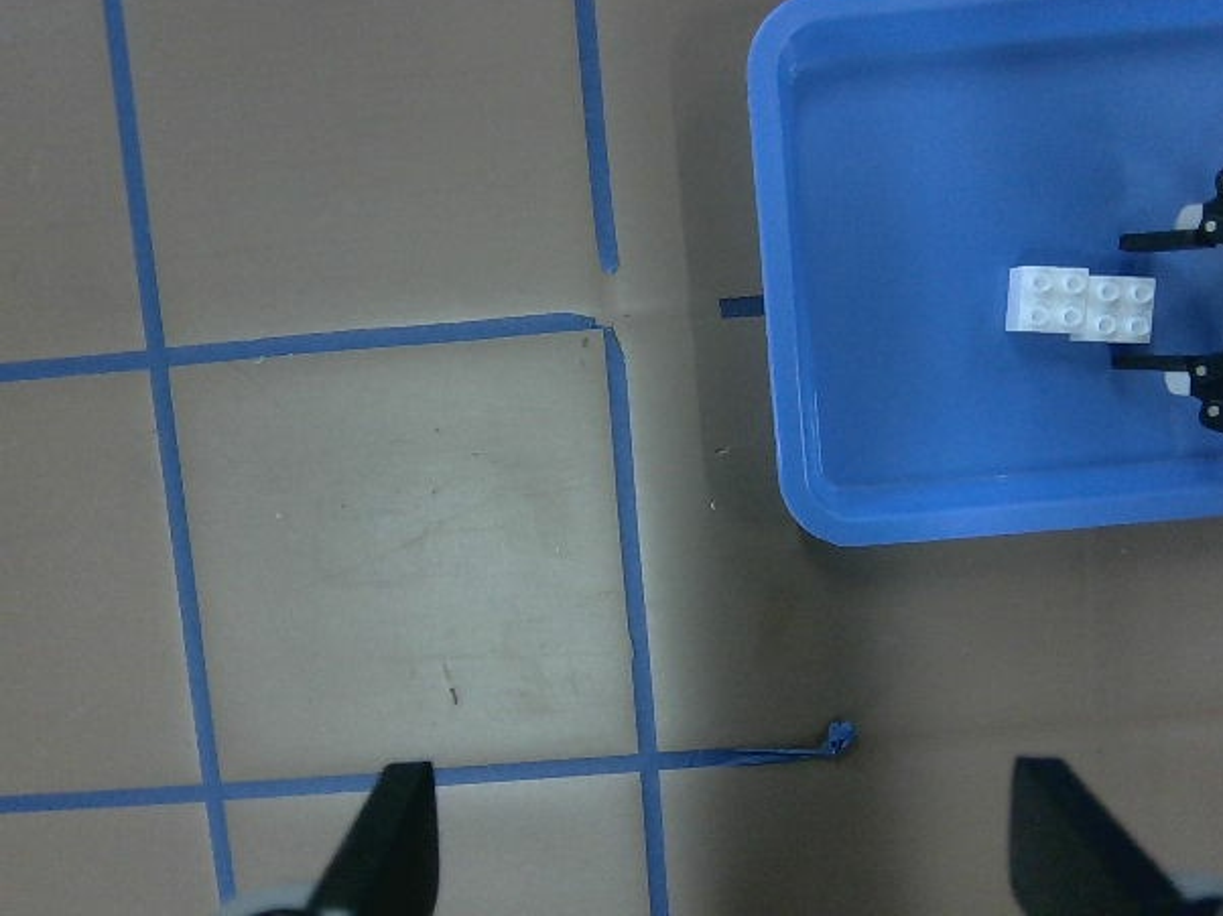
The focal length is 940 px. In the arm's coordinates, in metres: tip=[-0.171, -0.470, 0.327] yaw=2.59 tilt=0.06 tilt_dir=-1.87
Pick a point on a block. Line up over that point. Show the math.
Block: at (1045, 295)
Going straight down, the gripper lands at: (694, 506)
Gap right in the image ≈ 0.173 m
Gap up in the image ≈ 0.106 m
Image right, in the arm's axes = (cos(yaw), sin(yaw)) = (cos(2.59), sin(2.59)) = (-0.852, 0.524)
Image up, in the arm's axes = (-sin(yaw), cos(yaw)) = (-0.524, -0.852)
Move = gap right × image right + gap up × image up = 0.173 × (-0.852, 0.524) + 0.106 × (-0.524, -0.852) = (-0.203, 0.000) m
Target = tip + move = (-0.171, -0.470) + (-0.203, 0.000) = (-0.374, -0.470) m
Length of the move = √((-0.203)² + 0.000²) = 0.203 m
Lined up to begin with (within 0.02 m)? 0.203 ≥ 0.02, so no
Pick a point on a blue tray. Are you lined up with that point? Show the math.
Blue tray: at (959, 128)
Going straight down, the gripper lands at: (694, 506)
Gap right in the image ≈ 0.136 m
Gap up in the image ≈ 0.192 m
Image right, in the arm's axes = (cos(yaw), sin(yaw)) = (cos(2.59), sin(2.59)) = (-0.852, 0.524)
Image up, in the arm's axes = (-sin(yaw), cos(yaw)) = (-0.524, -0.852)
Move = gap right × image right + gap up × image up = 0.136 × (-0.852, 0.524) + 0.192 × (-0.524, -0.852) = (-0.216, -0.092) m
Target = tip + move = (-0.171, -0.470) + (-0.216, -0.092) = (-0.387, -0.562) m
Length of the move = √((-0.216)² + (-0.092)²) = 0.235 m
Lined up (within 0.02 m)? 0.235 ≥ 0.02, so no
